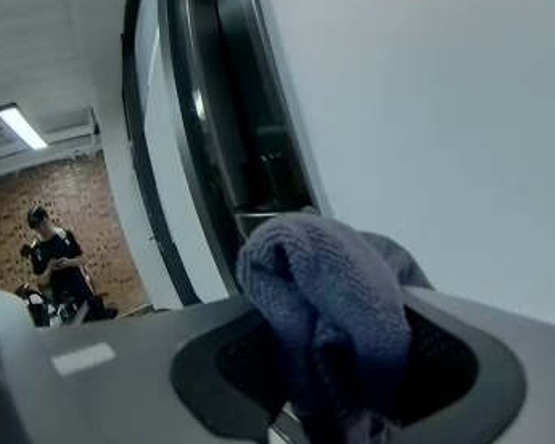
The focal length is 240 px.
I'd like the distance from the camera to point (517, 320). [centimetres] 5.3 cm
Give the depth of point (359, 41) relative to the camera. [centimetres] 12.6 cm
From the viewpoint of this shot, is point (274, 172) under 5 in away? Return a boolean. false
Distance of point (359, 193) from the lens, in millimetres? 177 mm
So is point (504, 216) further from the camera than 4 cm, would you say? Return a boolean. true
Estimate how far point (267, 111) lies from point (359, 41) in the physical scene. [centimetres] 10.9 cm
